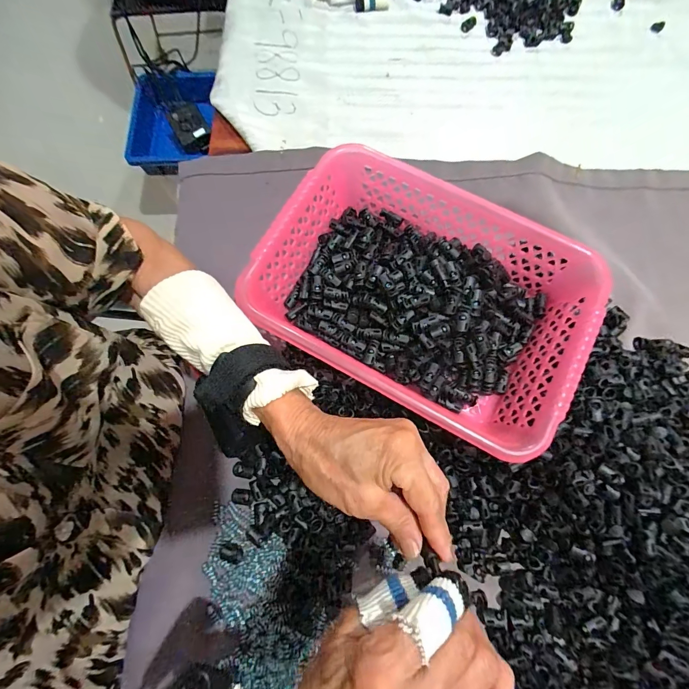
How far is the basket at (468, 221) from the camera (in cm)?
36.3
